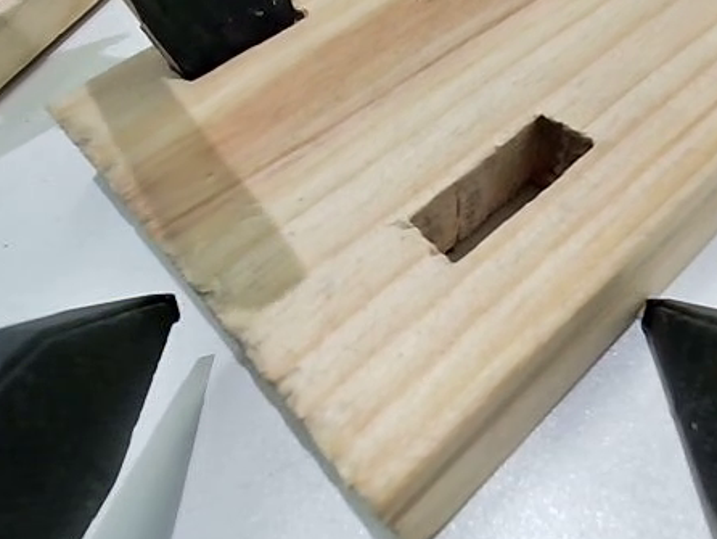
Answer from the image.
Input: How much distance separates the camera from the spot at column 712, row 147? Report lengths in m.
Output: 0.08m.
Input: Estimate the distance between the camera and the spot at column 595, row 512. Report lengths in m.
Output: 0.08m.
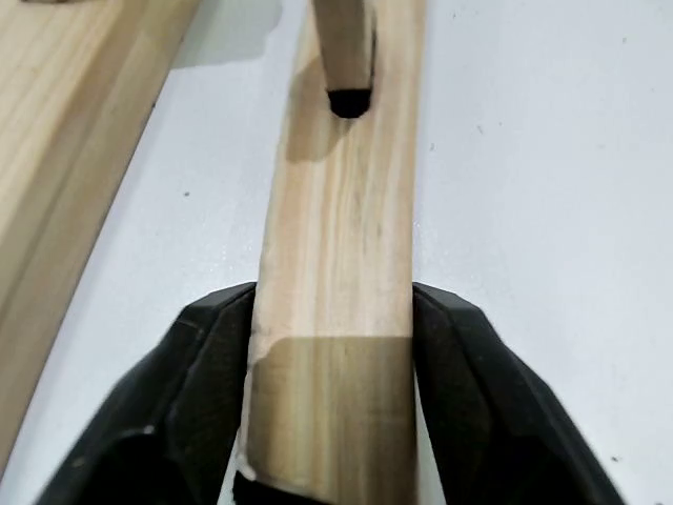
Input: How much distance separates the camera from the spot at column 311, row 471? Report lengths in m.
Output: 0.07m.
Input: Estimate the distance between the camera and the spot at column 320, row 456. Report lengths in m.
Output: 0.07m.
